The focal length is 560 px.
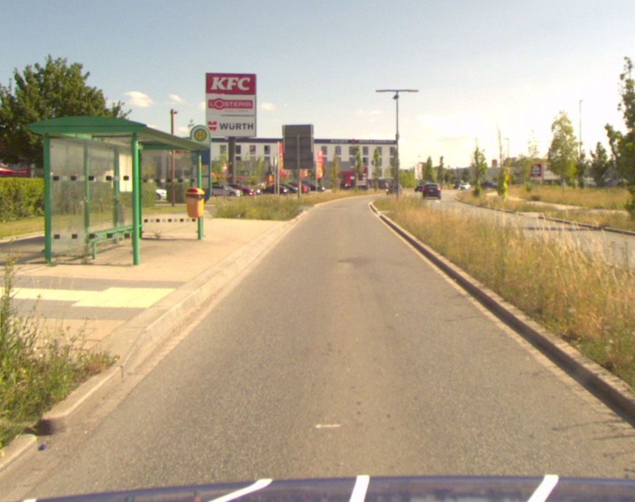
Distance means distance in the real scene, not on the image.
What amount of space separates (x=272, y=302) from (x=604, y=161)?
5344cm

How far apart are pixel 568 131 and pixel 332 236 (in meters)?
33.0

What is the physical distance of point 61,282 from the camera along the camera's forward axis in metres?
9.13

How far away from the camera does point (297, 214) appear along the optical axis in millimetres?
24685

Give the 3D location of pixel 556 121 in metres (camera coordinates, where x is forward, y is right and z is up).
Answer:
(42.95, 19.63, 10.55)

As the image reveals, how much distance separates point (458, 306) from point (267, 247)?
827 cm

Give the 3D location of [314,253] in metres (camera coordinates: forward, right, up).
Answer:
(13.84, 0.00, -0.03)

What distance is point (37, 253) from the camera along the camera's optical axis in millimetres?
12289

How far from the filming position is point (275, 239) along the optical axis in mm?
17062

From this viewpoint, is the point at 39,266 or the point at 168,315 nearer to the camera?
the point at 168,315

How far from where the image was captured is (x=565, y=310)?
6.27 meters

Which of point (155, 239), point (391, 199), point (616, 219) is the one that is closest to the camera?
point (155, 239)

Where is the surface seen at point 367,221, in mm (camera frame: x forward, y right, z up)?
(23846, 2280, 1350)

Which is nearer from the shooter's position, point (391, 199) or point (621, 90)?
point (621, 90)

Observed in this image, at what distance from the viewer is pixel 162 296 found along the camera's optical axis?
8.28 metres

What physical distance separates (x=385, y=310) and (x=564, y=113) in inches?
1667

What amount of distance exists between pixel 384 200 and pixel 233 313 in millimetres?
26352

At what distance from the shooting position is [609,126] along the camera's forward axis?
19.2 metres

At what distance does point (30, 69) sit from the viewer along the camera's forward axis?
23602 millimetres

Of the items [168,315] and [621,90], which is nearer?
[168,315]

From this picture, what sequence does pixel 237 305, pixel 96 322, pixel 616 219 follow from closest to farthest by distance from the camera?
1. pixel 96 322
2. pixel 237 305
3. pixel 616 219

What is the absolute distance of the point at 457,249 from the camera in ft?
39.4

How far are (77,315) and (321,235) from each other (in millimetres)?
11870
